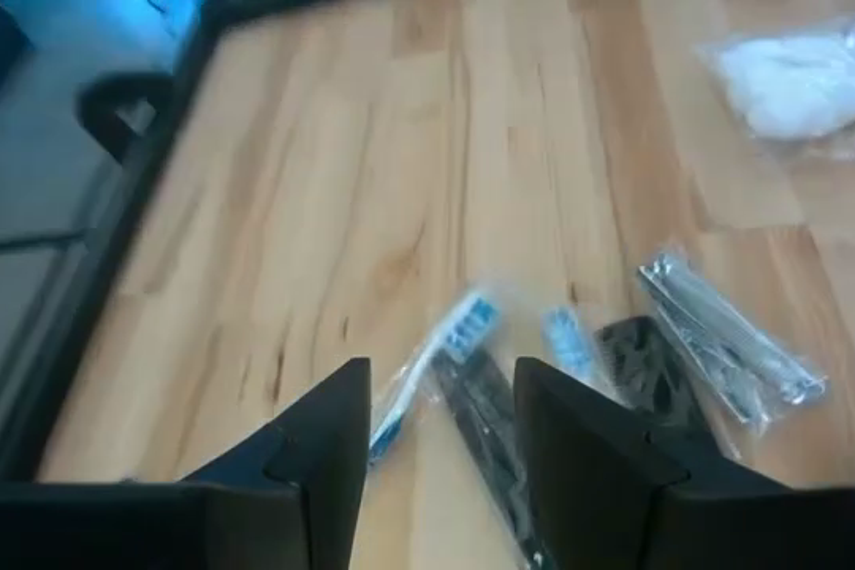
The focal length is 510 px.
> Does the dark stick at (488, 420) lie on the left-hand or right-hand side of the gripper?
Right, as far as I can tell.
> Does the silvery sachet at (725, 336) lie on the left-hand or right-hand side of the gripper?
Right, as far as I can tell.
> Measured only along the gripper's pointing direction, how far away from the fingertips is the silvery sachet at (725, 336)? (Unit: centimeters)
About 9.3cm along the axis.
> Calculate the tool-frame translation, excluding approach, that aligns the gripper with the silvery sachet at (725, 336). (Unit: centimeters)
It's 12.1cm to the right and 3.3cm down in the gripper's frame.
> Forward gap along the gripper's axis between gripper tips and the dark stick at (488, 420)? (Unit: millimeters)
Looks like 96mm.
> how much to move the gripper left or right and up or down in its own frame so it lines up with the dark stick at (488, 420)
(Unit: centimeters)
To center the dark stick at (488, 420) on the tool axis, the gripper moves 2.7cm to the right and 7.5cm down.
